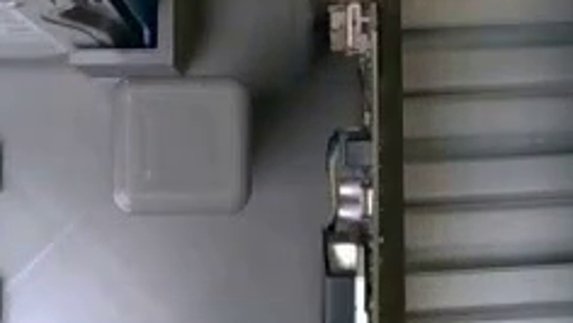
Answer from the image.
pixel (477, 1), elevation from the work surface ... 0.0 cm.
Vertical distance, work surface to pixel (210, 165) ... 14.6 cm.
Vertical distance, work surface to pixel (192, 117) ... 14.6 cm.
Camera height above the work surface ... 34.5 cm.
